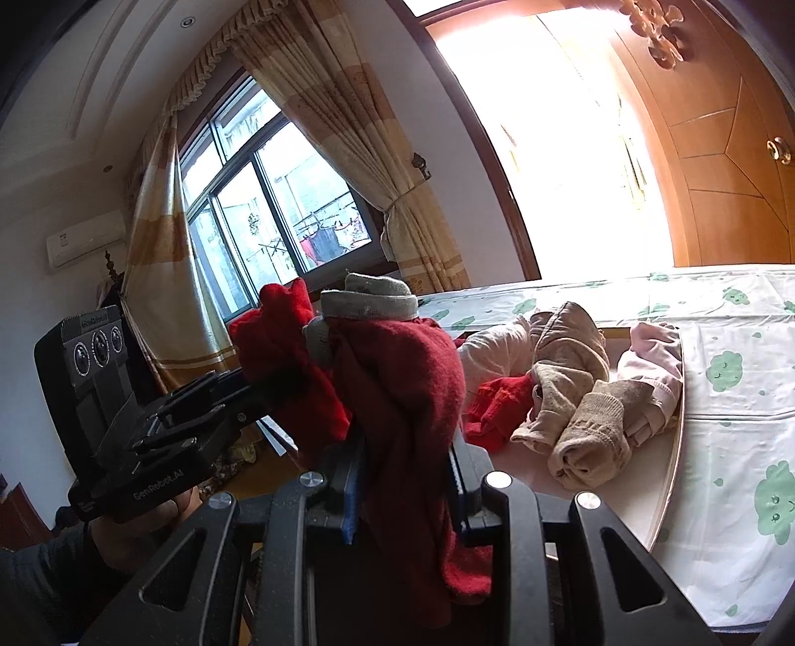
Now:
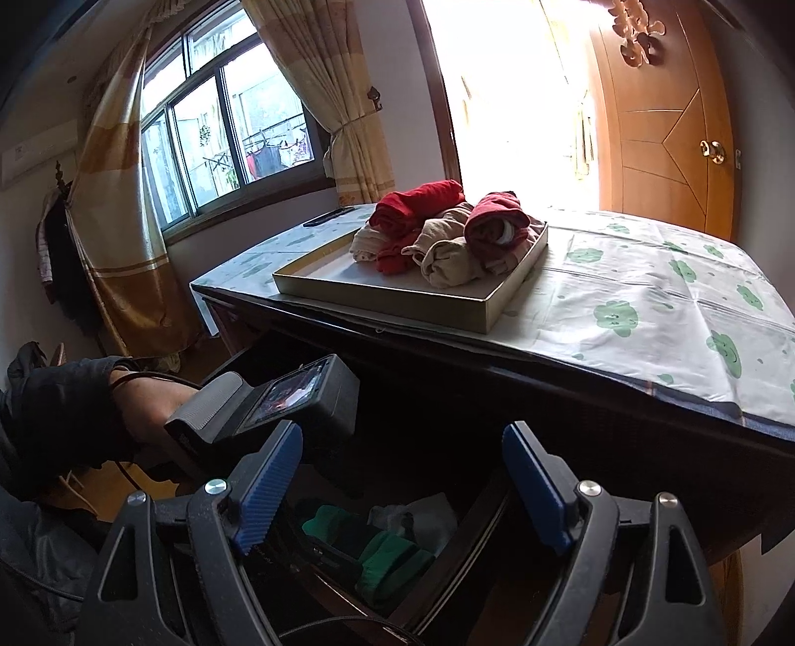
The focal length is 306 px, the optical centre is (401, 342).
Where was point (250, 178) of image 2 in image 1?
[308, 264]
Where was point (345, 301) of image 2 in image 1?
hidden
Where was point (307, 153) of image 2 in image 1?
[365, 232]
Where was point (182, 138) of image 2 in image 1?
[232, 227]
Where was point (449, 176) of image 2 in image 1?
[518, 245]
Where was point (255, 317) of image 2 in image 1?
hidden
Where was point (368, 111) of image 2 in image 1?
[417, 181]
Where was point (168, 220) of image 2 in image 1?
[232, 309]
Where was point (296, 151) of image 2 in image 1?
[352, 231]
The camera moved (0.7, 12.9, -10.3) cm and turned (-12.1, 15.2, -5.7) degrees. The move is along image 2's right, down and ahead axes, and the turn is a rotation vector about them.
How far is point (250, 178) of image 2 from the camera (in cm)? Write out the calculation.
Same point in image 1: (308, 264)
Lens distortion: too large to triangulate
Depth by eye ≈ 142.8 cm
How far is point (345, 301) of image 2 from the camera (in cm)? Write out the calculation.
Same point in image 1: hidden, so can't triangulate
Depth by eye ≈ 32.4 cm
